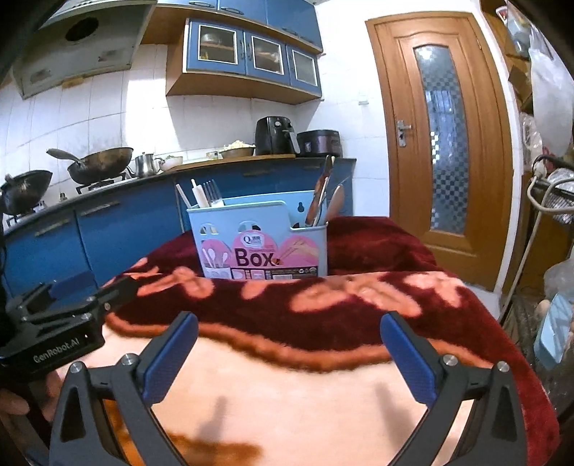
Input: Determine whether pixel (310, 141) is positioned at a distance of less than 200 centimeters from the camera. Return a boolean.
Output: True
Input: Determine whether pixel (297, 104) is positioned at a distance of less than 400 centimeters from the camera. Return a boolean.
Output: True
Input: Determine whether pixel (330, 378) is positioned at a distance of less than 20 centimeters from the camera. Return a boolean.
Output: True
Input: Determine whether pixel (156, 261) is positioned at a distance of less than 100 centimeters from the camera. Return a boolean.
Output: True
